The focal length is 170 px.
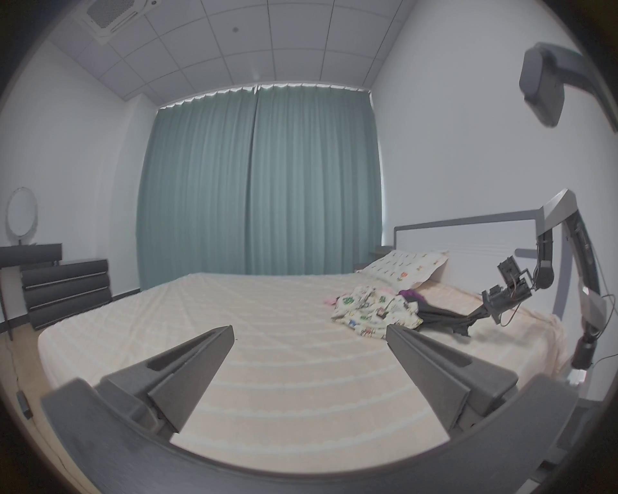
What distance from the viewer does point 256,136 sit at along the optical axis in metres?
1.785

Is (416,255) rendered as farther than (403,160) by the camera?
No

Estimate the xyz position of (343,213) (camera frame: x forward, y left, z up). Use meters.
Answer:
(1.912, -0.410, 0.395)

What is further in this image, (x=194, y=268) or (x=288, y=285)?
(x=194, y=268)

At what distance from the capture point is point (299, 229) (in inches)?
73.78

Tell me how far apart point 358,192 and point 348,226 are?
1.454 ft

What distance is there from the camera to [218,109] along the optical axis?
67.84 inches

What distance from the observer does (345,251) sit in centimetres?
194.0

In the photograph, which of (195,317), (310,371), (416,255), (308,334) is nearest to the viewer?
(310,371)

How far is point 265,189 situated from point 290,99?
1.358 metres

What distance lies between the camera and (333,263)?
1930 millimetres

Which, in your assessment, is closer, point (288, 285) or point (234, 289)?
point (234, 289)

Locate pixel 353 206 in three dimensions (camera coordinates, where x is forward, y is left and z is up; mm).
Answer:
(1920, -535, 474)

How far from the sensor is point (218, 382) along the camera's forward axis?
291mm

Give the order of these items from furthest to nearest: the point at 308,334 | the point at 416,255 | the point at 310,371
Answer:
the point at 416,255, the point at 308,334, the point at 310,371

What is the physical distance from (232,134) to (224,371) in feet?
7.778

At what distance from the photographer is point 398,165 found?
1491 millimetres

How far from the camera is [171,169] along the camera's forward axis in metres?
1.722

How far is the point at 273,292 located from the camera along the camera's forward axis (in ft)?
3.288

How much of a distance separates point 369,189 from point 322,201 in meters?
0.614

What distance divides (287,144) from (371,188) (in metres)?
1.158

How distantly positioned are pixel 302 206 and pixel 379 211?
3.066 ft

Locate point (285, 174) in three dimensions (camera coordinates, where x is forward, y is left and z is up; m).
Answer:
(1.837, 0.257, 0.843)
